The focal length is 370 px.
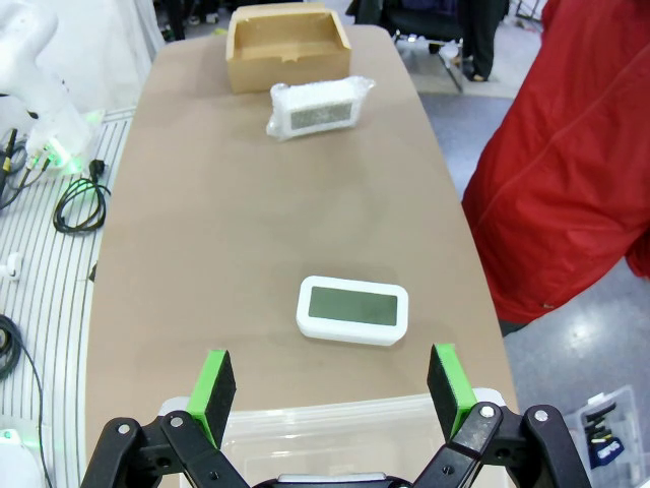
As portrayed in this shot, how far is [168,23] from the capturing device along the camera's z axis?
2289 mm

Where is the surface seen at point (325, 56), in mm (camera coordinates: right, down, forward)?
(-1, -376, 645)

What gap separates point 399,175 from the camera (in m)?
0.608

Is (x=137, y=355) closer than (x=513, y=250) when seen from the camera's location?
Yes

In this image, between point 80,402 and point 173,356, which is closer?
point 173,356

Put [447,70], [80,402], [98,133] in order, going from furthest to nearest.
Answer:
[447,70], [98,133], [80,402]

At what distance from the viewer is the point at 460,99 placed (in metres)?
2.107

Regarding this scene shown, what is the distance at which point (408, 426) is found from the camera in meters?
0.421

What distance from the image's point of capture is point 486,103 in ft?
6.932

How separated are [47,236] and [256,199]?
0.548 metres

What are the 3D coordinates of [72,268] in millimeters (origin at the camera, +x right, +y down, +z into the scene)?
(-532, 35, 652)

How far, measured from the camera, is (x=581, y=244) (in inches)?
17.83

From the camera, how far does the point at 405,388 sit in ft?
1.462

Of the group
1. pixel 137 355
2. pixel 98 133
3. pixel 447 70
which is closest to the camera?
pixel 137 355

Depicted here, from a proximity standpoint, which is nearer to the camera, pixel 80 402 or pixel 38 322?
pixel 80 402

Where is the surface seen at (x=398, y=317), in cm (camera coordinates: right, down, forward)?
(8.9, 8.0, 44.4)

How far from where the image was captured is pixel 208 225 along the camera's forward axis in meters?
0.551

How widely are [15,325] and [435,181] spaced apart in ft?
2.932

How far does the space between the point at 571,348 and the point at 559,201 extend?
132.5 cm

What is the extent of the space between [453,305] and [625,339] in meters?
1.670

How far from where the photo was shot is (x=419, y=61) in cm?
228.5

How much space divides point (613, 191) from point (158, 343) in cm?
64.4

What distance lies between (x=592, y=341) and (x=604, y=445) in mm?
519
